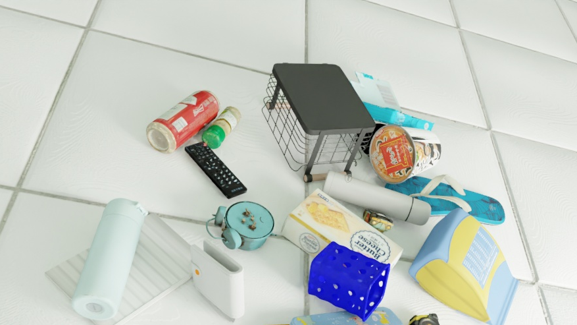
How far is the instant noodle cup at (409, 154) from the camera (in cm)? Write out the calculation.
Opposite edges: (368, 154), (441, 154)
Real size across the view ≈ 15.6 cm
Apparent size = 441 - 368 = 73 px
Focal length ≈ 600 px
Distance = focal length · real size / apparent size = 600 · 15.6 / 73 = 128.2 cm
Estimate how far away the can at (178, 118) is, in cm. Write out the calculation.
Opposite edges: (150, 144), (216, 98)
Real size across the view ≈ 16.0 cm
Apparent size = √((216 - 150)² + (144 - 98)²) = 80 px
Distance = focal length · real size / apparent size = 600 · 16.0 / 80 = 120.0 cm
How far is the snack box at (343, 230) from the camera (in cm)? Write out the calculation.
Opposite edges: (298, 204), (390, 270)
Real size across the view ≈ 20.9 cm
Apparent size = √((390 - 298)² + (270 - 204)²) = 113 px
Distance = focal length · real size / apparent size = 600 · 20.9 / 113 = 111.0 cm
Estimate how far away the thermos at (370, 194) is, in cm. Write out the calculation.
Opposite edges: (325, 181), (429, 216)
Real size across the view ≈ 22.5 cm
Apparent size = √((429 - 325)² + (216 - 181)²) = 110 px
Distance = focal length · real size / apparent size = 600 · 22.5 / 110 = 122.7 cm
